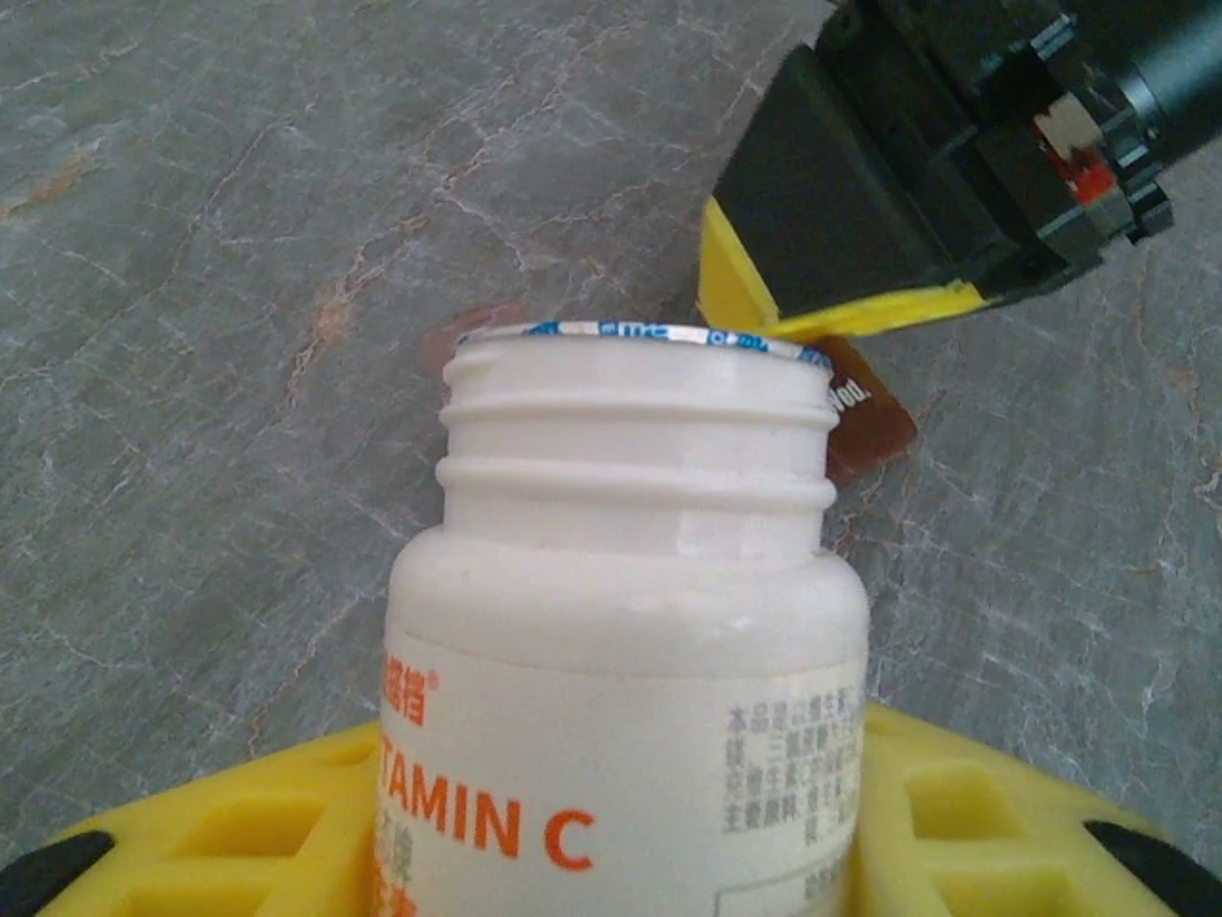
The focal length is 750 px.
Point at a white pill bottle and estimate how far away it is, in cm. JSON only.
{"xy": [625, 673], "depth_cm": 5.4}
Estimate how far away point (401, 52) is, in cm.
28.3
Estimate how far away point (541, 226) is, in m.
0.251
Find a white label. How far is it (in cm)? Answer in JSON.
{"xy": [541, 793], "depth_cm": 5.4}
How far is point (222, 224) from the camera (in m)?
0.233
